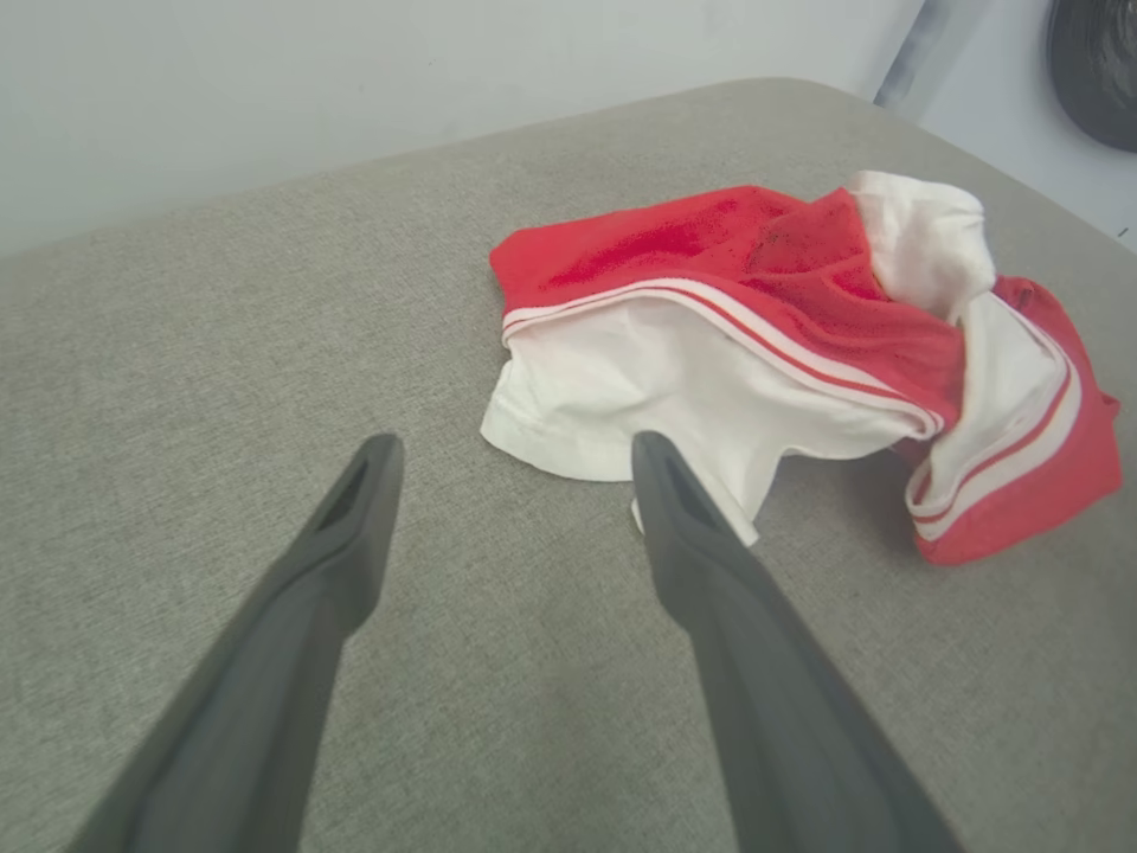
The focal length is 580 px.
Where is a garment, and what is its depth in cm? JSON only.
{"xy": [750, 321], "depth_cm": 18.5}
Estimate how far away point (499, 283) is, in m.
0.265
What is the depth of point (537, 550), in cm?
19.9
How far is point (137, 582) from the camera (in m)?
0.179
